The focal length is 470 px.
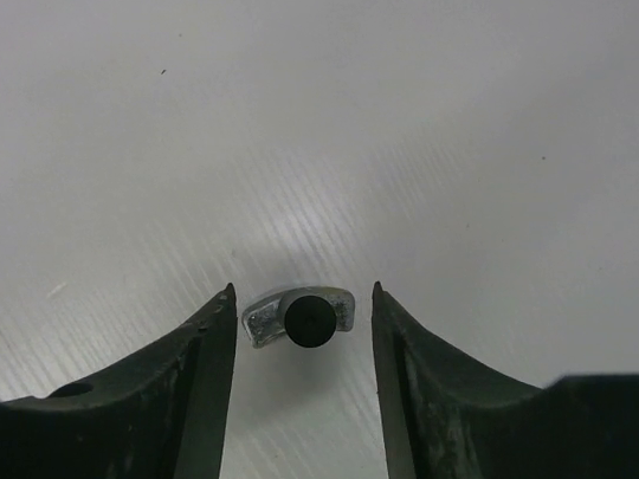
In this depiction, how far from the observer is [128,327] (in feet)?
0.602

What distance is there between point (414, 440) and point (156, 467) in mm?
44

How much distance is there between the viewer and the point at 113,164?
0.188m

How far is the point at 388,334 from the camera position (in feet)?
0.358

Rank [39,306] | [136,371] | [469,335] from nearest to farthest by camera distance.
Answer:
[136,371], [39,306], [469,335]

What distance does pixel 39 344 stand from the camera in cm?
17.9

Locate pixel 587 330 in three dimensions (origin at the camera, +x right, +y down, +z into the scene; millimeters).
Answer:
(122, 41, 208)

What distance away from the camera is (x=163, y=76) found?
194mm

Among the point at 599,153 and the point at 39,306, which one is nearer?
the point at 39,306

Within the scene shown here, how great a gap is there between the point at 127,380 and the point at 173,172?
0.405ft

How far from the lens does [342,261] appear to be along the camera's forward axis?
19.7 centimetres

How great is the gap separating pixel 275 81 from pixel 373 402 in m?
0.143

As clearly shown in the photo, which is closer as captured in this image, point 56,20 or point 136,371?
point 136,371

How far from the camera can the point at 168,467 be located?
8.3 centimetres

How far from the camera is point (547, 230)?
0.688ft

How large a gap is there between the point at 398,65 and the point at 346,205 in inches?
2.68

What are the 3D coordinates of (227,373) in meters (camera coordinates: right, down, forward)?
(-0.026, 0.038, 0.132)

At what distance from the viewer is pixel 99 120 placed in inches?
7.45

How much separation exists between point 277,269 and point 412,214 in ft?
0.207

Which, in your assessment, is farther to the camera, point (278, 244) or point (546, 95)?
point (546, 95)

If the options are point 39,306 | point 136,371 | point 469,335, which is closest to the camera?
point 136,371

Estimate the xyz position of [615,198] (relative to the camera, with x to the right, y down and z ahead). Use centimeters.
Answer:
(14.0, -2.0, 21.6)

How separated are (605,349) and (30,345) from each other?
24.4 centimetres
